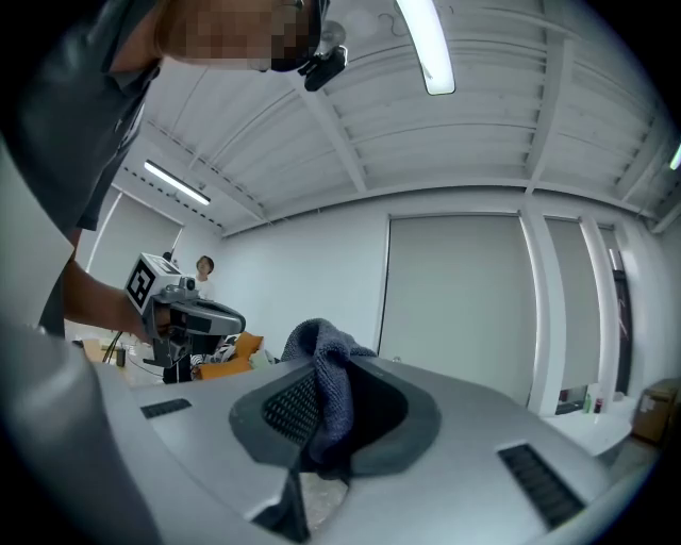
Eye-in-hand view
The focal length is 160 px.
From where the camera is, is the point at column 371, row 286 the more distant one compared to the cloth at column 330, row 393? Return a boolean.
true
distance the point at column 407, row 151 and the cloth at column 330, row 393
Report lengths in centimetres. Roughly is fine. Number only.
191
What's the z-distance of the point at column 407, row 151 from the camera? Report lengths in centimetres. Roughly is fine. Number only.
130
Give me the range from the camera to the point at column 291, row 154. Report lengths in centimetres. Roughly is fine. Number only.
153
Estimate the true distance between the point at column 291, row 154 and the point at column 291, row 145. Report lengths in centimetres. Roughly is fine. Number only.
13
